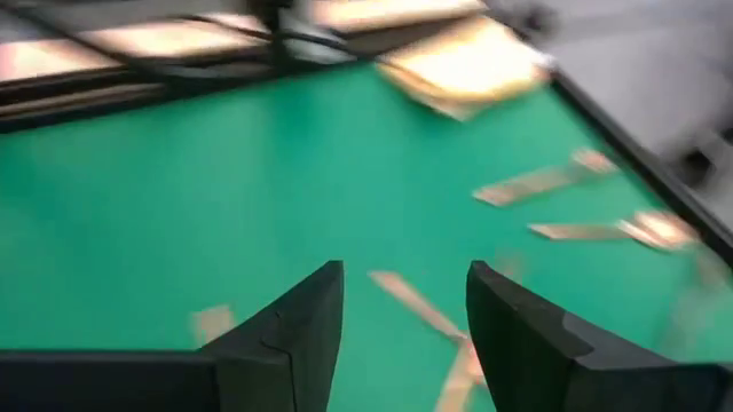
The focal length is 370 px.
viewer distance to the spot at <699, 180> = 153.3 centimetres
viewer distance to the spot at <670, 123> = 180.6 centimetres
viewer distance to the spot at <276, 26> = 45.6 centimetres
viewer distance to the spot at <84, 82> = 44.3 centimetres
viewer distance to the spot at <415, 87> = 47.7 centimetres
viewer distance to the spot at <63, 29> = 39.6 centimetres
